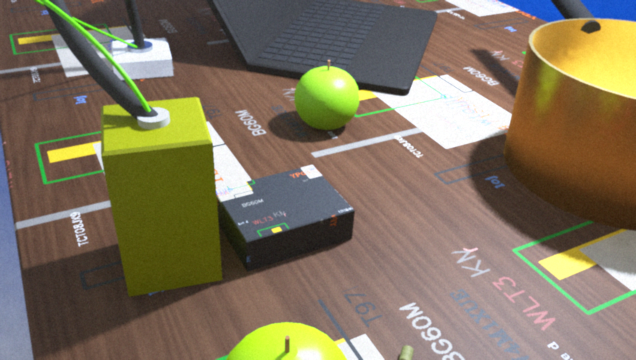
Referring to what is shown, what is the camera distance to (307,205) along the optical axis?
0.441m

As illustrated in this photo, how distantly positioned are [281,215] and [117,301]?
0.128 meters

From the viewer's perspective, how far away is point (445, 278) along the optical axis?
16.67 inches

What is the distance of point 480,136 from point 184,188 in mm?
356

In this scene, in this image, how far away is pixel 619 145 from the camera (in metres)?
0.446

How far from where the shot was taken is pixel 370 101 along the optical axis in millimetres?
660

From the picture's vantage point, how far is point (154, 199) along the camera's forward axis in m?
0.356

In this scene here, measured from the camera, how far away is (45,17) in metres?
0.841

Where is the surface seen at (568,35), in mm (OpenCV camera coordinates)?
(251, -145, 578)

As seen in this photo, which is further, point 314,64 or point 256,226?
point 314,64

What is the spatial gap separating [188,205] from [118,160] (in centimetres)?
5.4

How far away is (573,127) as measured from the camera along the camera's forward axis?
46.4cm

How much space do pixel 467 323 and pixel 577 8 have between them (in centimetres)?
38.0

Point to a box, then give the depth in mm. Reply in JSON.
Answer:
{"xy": [283, 216], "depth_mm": 429}

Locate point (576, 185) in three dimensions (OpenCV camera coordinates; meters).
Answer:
(0.216, 0.005, 0.482)

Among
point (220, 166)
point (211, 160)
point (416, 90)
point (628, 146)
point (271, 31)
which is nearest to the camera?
point (211, 160)

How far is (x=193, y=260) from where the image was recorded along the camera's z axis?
0.392m

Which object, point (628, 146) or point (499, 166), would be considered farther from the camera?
point (499, 166)
